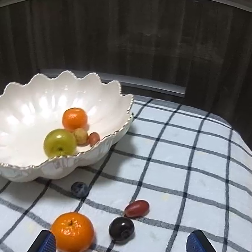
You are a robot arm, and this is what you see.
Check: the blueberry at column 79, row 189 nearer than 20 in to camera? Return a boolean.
true
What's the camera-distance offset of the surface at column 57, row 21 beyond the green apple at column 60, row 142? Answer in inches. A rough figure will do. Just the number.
16
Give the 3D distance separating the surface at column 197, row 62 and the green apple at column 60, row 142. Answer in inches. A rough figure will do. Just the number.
20
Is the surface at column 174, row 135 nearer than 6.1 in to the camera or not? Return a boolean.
false
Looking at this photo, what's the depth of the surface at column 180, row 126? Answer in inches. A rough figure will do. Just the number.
16
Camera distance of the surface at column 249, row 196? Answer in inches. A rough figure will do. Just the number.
10
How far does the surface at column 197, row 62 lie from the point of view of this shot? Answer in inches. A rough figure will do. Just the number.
25
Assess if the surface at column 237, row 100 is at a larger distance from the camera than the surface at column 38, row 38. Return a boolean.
false
